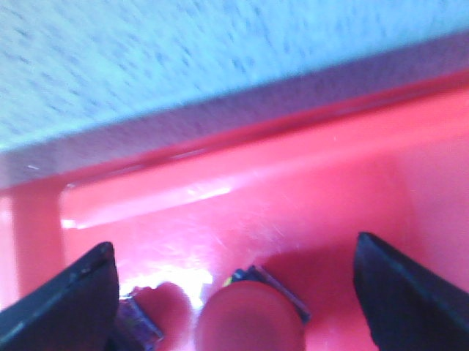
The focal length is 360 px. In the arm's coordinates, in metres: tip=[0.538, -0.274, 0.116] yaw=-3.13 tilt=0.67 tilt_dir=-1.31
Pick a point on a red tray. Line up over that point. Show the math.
Red tray: pixel (293, 190)
Going straight down, the gripper lands at: (267, 266)
Offset right in the picture: about 0.016 m
Offset up in the picture: about 0.041 m
Picture right, in the arm's axes = (cos(yaw), sin(yaw)) = (cos(-3.13), sin(-3.13)) = (-1.000, -0.012)
Picture up, in the arm's axes = (-sin(yaw), cos(yaw)) = (0.012, -1.000)
Move = offset right * picture right + offset up * picture up = 0.016 * (-1.000, -0.012) + 0.041 * (0.012, -1.000) = (-0.016, -0.041) m
Target = tip + move = (0.538, -0.274) + (-0.016, -0.041) = (0.522, -0.315) m
Length of the move = sqrt((-0.016)^2 + (-0.041)^2) = 0.044 m
Lined up already (within 0.02 m)? 0.044 >= 0.02, so no
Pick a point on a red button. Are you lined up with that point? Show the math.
Red button: pixel (249, 318)
Going straight down, the gripper lands at: (267, 266)
Offset right in the picture: about 0.003 m
Offset up in the picture: about -0.016 m
Picture right, in the arm's axes = (cos(yaw), sin(yaw)) = (cos(-3.13), sin(-3.13)) = (-1.000, -0.012)
Picture up, in the arm's axes = (-sin(yaw), cos(yaw)) = (0.012, -1.000)
Move = offset right * picture right + offset up * picture up = 0.003 * (-1.000, -0.012) + (-0.016) * (0.012, -1.000) = (-0.003, 0.016) m
Target = tip + move = (0.538, -0.274) + (-0.003, 0.016) = (0.535, -0.258) m
Length of the move = sqrt((-0.003)^2 + 0.016^2) = 0.016 m
Lined up (within 0.02 m)? 0.016 < 0.02, so yes
